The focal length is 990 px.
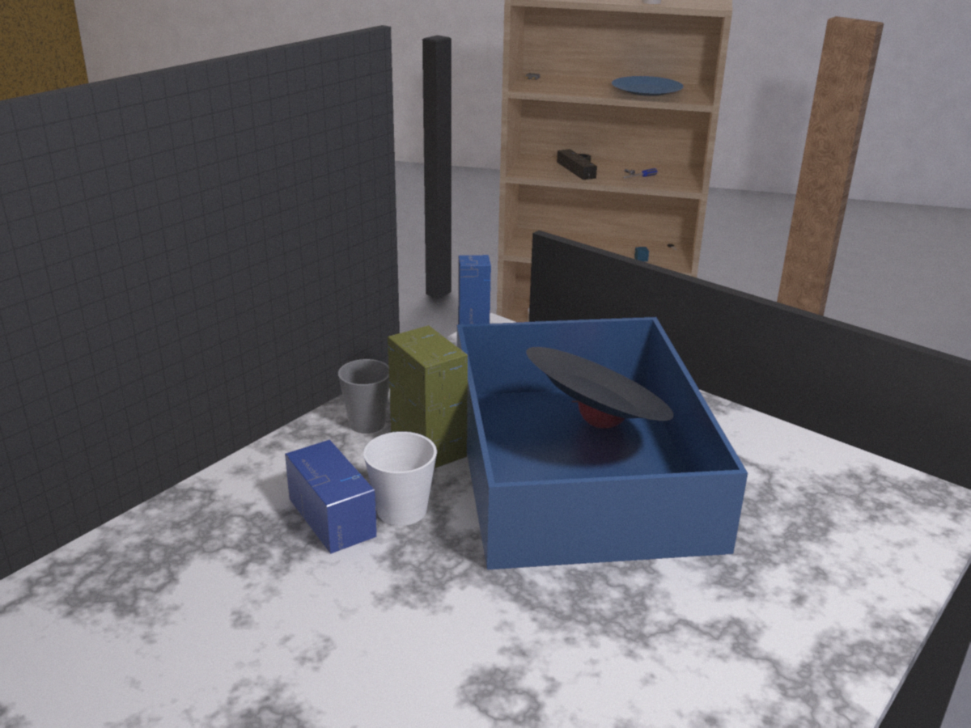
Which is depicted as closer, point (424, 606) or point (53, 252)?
point (424, 606)

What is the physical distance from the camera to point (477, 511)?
4.117ft

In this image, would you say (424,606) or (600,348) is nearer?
(424,606)

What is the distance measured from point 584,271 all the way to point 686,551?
0.696 metres

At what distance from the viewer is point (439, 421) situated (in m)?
1.302

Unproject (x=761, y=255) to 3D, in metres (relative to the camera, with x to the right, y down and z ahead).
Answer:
(1.083, -0.428, 3.875)

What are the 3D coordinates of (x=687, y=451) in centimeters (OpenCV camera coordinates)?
(27.3, 11.9, 133.1)

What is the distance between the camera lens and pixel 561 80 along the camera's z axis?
9.875 ft

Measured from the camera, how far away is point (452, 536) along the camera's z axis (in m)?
1.211

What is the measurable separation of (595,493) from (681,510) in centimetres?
11.0

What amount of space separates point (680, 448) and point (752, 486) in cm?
11.0

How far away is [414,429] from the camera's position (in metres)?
1.325

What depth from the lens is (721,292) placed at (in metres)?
1.594

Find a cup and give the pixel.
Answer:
[365, 397]

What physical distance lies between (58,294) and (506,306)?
2073 millimetres

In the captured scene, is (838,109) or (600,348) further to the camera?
(838,109)

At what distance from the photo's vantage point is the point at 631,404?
4.385 feet

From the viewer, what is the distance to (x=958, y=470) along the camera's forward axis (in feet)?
4.773
